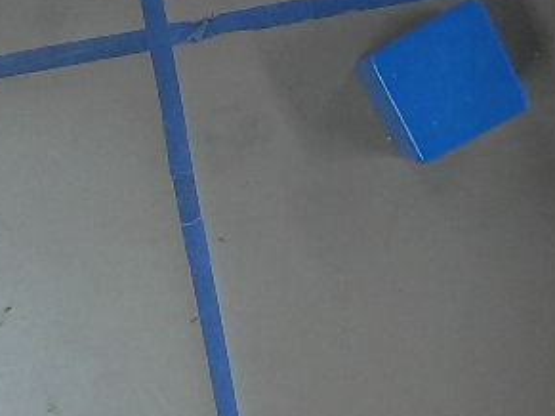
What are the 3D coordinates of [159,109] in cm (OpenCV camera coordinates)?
(-5.4, -4.4, 40.6)

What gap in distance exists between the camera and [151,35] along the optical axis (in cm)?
40.3

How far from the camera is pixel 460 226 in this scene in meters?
0.417

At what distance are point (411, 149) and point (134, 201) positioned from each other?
0.424 ft

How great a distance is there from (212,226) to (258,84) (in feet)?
0.222

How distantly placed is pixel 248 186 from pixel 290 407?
0.109m

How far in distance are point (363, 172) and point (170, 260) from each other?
0.098 metres

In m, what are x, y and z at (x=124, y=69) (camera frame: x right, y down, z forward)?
(-0.069, -0.062, 0.404)

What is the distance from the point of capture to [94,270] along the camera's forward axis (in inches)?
16.24

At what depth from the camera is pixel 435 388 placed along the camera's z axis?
425mm

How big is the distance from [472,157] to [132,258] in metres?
0.164

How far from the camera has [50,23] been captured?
1.313ft

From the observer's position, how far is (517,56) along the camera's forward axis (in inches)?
16.14

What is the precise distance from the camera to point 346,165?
412 mm

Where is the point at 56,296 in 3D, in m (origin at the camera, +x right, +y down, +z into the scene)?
(-0.104, 0.042, 0.413)

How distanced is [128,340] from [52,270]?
0.049m

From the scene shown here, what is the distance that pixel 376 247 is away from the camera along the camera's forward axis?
417 mm

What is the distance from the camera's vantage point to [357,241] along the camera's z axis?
0.416 meters
